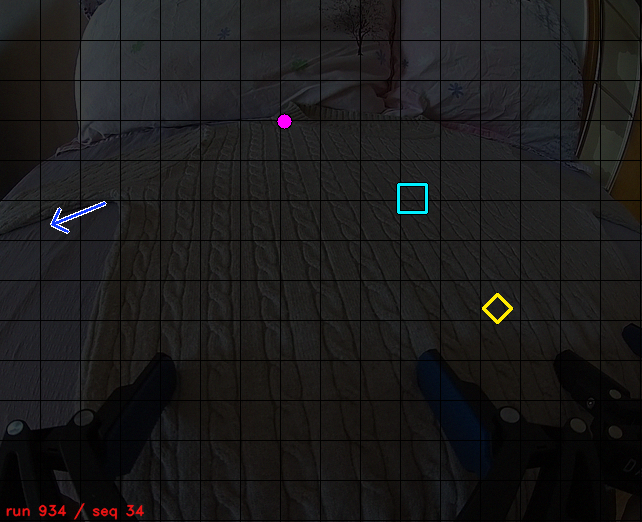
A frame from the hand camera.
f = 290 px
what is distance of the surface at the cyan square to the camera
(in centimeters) 21.1 centimeters.
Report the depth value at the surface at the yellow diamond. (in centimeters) 13.6 centimeters.
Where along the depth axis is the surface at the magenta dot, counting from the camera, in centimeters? 34.0 centimeters.
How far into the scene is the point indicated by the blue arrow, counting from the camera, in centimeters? 19.1 centimeters.
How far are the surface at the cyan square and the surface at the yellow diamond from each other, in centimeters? 10.7 centimeters.
